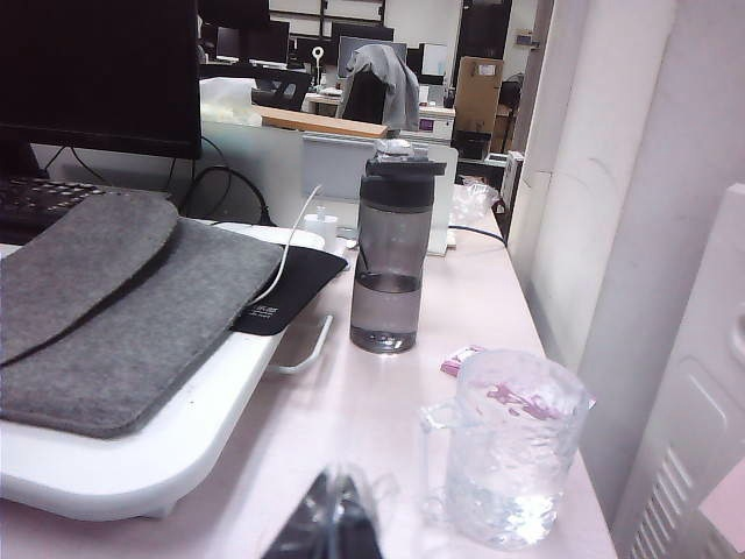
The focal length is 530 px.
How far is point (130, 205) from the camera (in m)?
0.524
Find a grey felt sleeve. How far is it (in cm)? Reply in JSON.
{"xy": [106, 303], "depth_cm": 42.0}
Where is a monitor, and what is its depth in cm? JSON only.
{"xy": [99, 70], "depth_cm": 55.2}
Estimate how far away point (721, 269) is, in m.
0.419
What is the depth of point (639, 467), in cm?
52.4
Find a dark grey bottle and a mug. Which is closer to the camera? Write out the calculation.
Dark grey bottle: pixel (390, 257), depth ≈ 49.5 cm
Mug: pixel (512, 455), depth ≈ 29.8 cm
Depths: 29.8 < 49.5
Closer to the camera: mug
